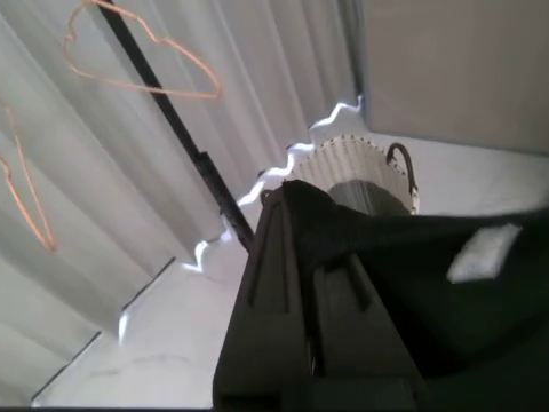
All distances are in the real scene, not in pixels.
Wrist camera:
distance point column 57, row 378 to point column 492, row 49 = 192.7 cm
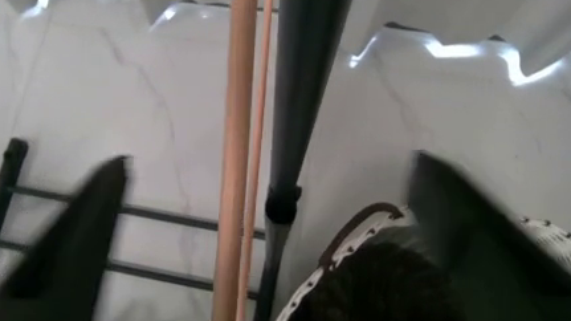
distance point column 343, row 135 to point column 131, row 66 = 61.3 cm
